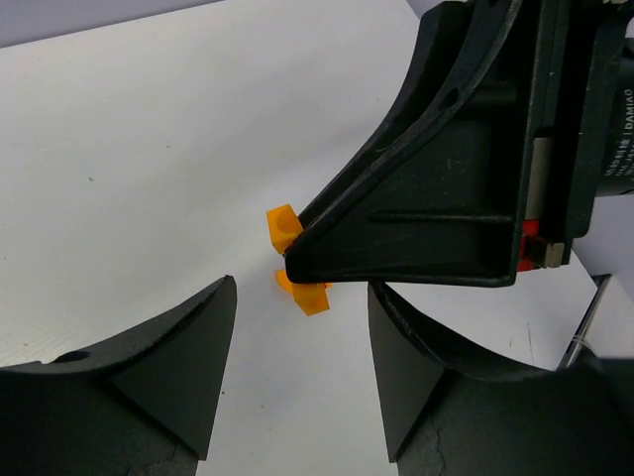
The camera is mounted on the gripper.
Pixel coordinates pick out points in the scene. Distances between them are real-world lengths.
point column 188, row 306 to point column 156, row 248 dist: 28.3 cm
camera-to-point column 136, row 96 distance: 40.3 cm
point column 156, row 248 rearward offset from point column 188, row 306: 25.8 cm
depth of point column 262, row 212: 43.3 cm
